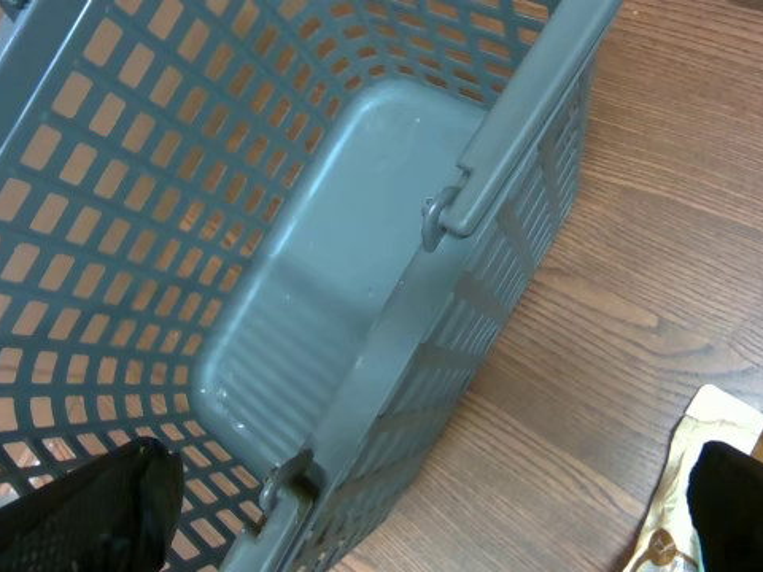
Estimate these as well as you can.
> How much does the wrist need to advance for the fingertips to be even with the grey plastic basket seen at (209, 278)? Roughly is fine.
33 centimetres.
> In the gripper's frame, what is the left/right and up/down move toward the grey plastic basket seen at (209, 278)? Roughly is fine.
Move the gripper 19 centimetres to the left and 12 centimetres down.
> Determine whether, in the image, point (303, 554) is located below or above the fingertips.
Point (303, 554) appears below the fingertips in the image.
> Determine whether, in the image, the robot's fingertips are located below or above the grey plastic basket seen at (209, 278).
The robot's fingertips appear below the grey plastic basket seen at (209, 278) in the image.
